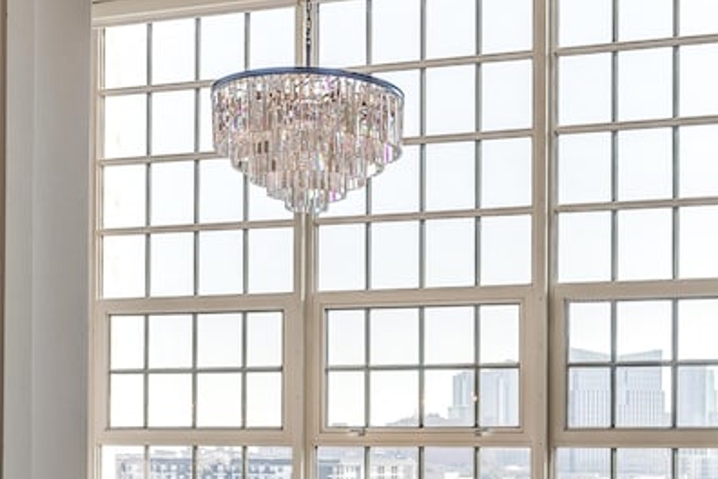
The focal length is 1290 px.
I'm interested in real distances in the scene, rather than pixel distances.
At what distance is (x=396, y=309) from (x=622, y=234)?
50.1 inches

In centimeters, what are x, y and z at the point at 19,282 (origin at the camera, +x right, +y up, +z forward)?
(-60, -7, 229)

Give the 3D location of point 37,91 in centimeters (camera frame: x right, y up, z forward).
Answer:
(-59, 27, 238)

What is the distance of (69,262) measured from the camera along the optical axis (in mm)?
2479

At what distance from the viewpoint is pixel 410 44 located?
276 inches

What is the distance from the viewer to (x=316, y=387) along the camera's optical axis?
22.9 feet

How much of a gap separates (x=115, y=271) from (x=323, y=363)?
1.44 meters

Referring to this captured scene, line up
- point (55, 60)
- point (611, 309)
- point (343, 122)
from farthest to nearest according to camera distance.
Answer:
point (611, 309) > point (343, 122) > point (55, 60)

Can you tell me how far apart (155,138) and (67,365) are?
17.0ft

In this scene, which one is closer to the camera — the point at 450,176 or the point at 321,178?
the point at 321,178

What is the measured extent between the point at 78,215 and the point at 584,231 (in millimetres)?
4409

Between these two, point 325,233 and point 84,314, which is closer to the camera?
point 84,314

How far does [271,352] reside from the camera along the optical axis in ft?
23.4

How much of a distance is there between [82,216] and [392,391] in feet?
14.7

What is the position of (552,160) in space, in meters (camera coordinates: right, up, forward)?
(1.00, 0.41, 6.63)

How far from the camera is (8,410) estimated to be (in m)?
2.23

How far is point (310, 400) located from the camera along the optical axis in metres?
6.99

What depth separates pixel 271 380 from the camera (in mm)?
7111

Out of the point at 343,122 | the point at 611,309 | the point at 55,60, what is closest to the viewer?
the point at 55,60

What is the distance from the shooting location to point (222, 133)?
505 centimetres

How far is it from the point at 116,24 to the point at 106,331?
178cm

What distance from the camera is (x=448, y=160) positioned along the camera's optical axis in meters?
6.90

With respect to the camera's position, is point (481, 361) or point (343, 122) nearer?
point (343, 122)
